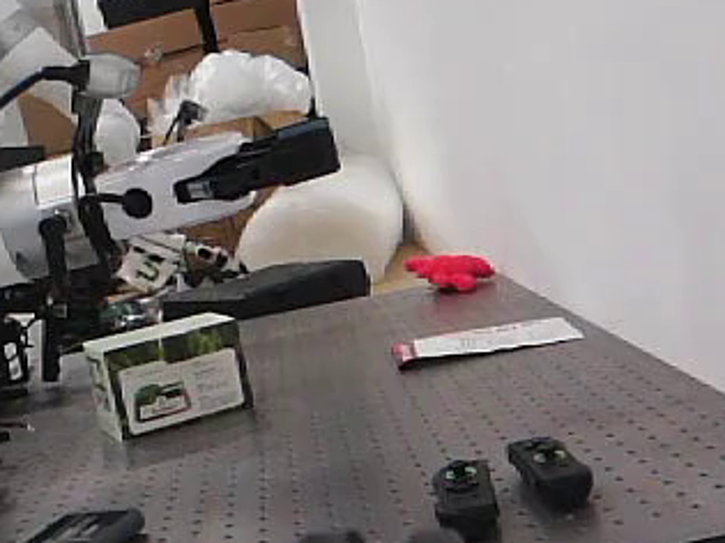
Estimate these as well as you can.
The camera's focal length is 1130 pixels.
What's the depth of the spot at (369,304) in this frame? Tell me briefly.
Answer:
Somewhere near 1.83 meters.
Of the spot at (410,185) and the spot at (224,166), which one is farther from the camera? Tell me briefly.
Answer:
The farther one is the spot at (410,185).
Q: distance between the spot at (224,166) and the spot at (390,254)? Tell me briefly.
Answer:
About 1.93 meters, straight-line.
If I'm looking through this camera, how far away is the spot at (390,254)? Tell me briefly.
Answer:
Roughly 2.74 meters.
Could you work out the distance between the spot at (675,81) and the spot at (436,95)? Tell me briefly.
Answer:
approx 1.16 meters
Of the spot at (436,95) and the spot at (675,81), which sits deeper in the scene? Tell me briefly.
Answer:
The spot at (436,95) is more distant.
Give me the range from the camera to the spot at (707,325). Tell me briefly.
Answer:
Its depth is about 0.96 meters.
